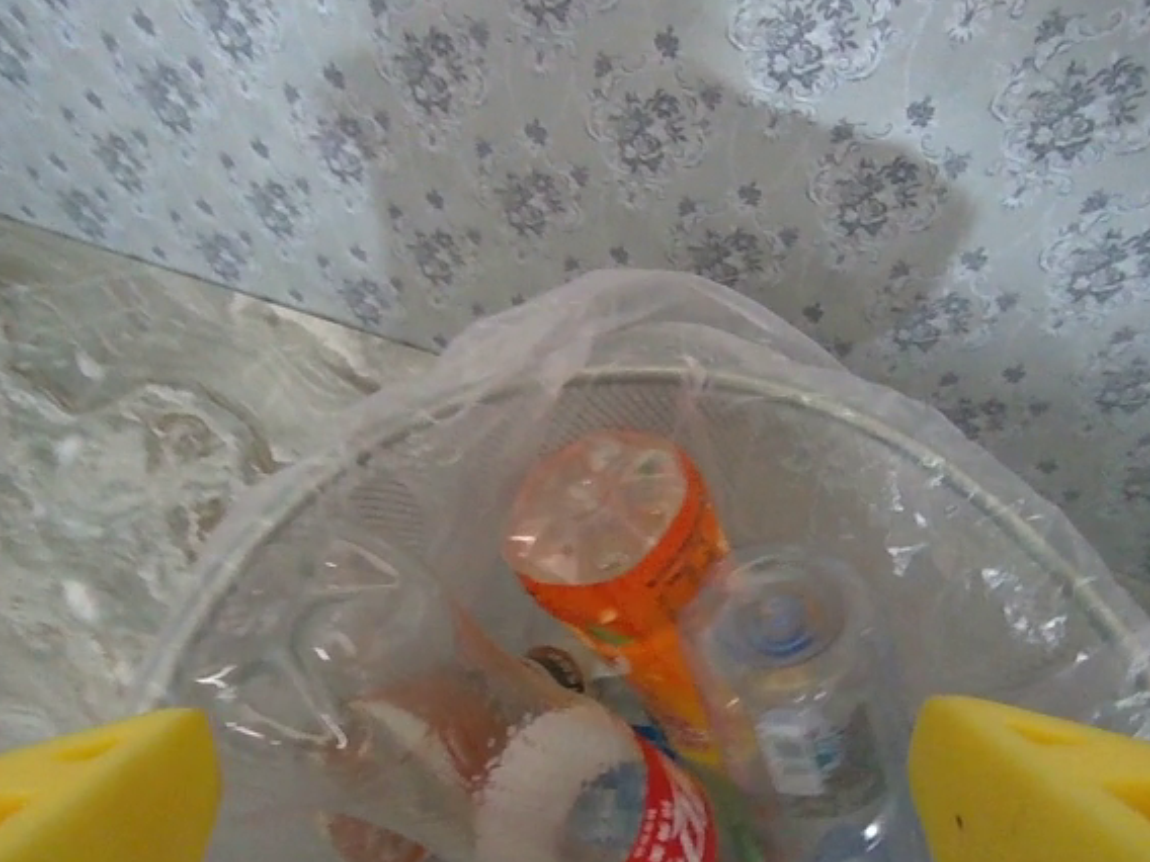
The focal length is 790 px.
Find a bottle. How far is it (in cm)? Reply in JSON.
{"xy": [780, 634], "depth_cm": 19.9}
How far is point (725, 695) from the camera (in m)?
0.20
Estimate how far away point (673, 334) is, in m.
0.24
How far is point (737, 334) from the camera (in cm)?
24.8
